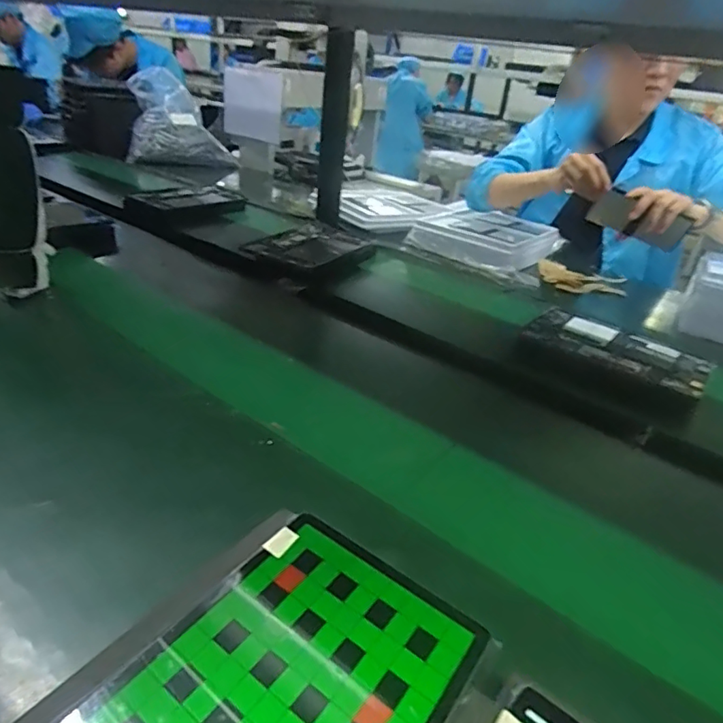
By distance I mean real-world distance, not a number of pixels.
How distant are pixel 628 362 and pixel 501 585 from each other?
46.2cm

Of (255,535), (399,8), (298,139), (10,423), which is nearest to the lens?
(255,535)

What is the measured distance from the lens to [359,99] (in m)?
1.834

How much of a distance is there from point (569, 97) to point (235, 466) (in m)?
1.105

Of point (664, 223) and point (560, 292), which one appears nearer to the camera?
point (664, 223)

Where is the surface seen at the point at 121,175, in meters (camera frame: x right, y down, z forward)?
(-0.726, -0.563, 1.603)

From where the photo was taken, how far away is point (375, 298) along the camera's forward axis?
3.464ft

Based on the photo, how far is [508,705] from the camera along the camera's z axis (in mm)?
314

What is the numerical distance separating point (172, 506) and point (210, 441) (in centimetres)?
8.1

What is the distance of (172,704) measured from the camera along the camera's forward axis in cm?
29.9

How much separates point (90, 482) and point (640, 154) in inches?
49.39

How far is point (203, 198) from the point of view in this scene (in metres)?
1.271

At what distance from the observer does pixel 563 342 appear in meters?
0.786

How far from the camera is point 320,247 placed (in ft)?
3.581

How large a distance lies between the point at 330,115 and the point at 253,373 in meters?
0.679

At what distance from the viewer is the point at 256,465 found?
0.522 m

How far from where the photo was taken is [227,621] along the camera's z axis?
0.344 metres

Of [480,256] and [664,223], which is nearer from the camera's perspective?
[664,223]

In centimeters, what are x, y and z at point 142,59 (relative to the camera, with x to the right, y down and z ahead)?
(-84.4, -116.4, 204.2)

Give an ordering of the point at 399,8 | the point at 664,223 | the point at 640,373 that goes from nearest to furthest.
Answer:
the point at 640,373
the point at 664,223
the point at 399,8

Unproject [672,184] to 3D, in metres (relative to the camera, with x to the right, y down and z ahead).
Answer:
(0.685, -0.390, 1.165)

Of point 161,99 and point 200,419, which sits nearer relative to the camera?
point 200,419

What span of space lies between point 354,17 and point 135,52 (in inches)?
55.92
